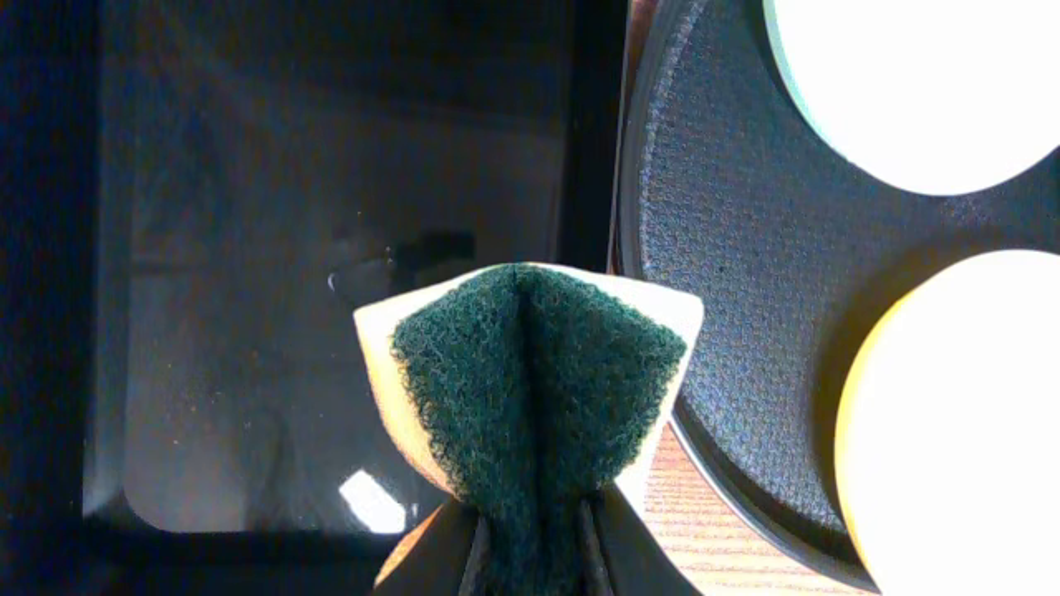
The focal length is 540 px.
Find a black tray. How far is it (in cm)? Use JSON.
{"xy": [759, 225], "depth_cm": 23.6}
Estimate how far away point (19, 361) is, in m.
0.17
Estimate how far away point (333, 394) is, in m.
0.21
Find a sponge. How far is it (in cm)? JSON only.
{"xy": [527, 355], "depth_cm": 8.6}
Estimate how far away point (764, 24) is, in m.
0.23
